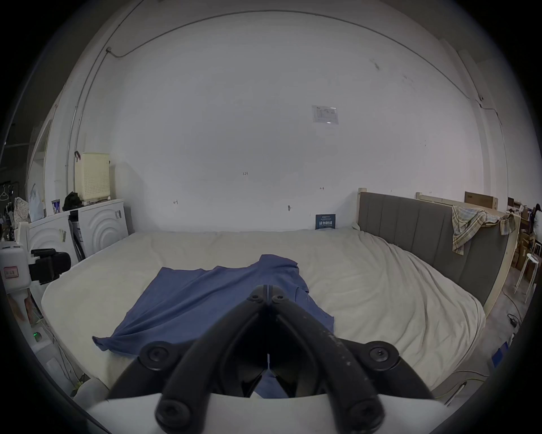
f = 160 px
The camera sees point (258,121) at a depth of 113.0 cm.
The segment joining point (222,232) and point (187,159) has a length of 69.4 cm.
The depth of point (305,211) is 127.5 cm.
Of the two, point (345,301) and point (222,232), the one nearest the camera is point (345,301).
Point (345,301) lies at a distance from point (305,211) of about 90.0 cm.
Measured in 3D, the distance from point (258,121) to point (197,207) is 87.0 cm.
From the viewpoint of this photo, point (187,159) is 117.7 cm away.
